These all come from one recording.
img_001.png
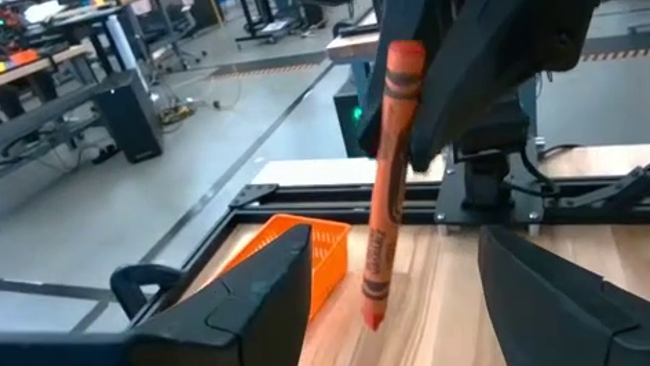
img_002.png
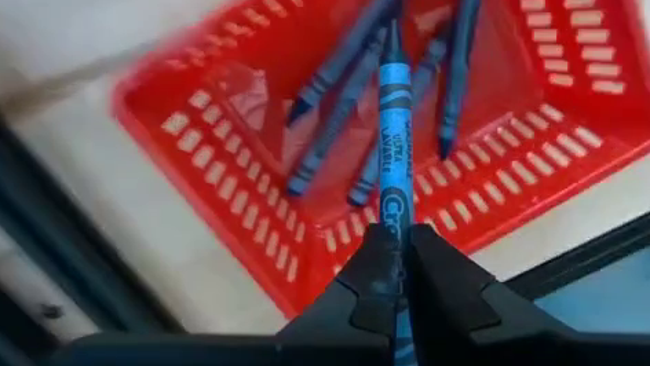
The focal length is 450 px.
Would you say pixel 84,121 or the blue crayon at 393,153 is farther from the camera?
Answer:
Pixel 84,121
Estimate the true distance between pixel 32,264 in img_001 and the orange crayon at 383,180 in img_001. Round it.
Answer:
Roughly 3.0 metres
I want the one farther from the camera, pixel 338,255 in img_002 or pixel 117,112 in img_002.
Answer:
Pixel 338,255 in img_002
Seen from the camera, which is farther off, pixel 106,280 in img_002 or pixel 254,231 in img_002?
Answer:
Pixel 106,280 in img_002
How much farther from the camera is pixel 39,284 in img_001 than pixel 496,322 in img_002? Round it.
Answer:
2.4 metres
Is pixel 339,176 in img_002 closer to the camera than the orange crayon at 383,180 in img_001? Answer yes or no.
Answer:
No
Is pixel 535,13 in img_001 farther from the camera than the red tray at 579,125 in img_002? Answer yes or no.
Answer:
No
